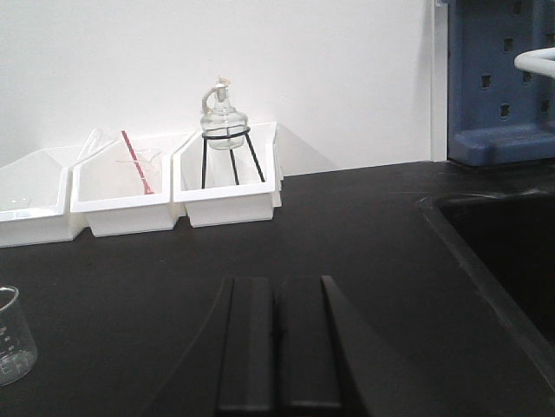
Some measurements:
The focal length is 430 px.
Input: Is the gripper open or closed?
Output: It looks closed.
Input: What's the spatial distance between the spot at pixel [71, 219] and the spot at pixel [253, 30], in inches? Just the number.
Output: 17.4
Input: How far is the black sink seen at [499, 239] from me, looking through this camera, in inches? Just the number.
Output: 21.8
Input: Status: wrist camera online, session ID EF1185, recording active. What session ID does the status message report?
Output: EF1185
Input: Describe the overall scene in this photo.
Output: A black lab-style countertop runs up to a plain white wall, with three white bins lined up at the back left. One bin holds a red stick-like item, and a clear glass jug sits on a black stand at another. A clear beaker is at the left edge, a dark recessed basin is on the right, and a blue panel with square holes stands at the upper right.
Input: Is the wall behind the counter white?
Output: Yes, it's white.
